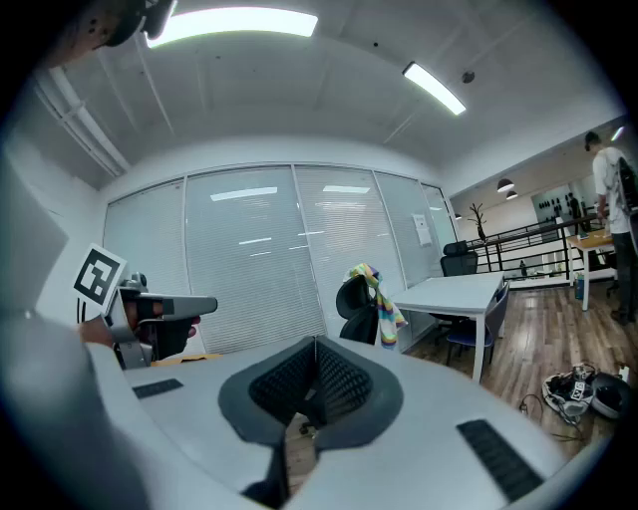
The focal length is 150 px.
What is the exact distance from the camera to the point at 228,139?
4.061ft

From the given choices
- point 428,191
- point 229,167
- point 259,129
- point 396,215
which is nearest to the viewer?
point 229,167

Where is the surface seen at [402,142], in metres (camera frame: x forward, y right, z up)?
(2.189, 1.571, 2.169)

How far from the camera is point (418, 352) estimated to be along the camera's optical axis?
140.2cm

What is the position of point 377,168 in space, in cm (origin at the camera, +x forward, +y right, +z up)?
(181.6, 81.3, 123.9)

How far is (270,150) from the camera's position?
1373 millimetres

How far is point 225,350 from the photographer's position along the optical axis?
3.306ft

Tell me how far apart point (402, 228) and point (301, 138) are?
1684mm

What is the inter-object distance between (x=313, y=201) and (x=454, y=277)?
73.48 inches

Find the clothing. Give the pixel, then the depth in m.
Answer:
(386,301), 0.561 m

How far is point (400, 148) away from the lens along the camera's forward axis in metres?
2.13

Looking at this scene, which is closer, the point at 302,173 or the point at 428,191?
the point at 302,173

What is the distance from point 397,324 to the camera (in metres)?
0.60

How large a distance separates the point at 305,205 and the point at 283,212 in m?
0.23

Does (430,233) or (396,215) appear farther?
(430,233)

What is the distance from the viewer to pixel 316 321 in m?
1.28

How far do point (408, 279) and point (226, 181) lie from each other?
2.27m

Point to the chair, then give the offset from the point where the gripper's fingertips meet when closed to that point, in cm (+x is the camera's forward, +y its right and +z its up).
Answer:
(358,312), offset (47.2, 16.9, -16.4)

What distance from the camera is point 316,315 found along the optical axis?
1.29 m
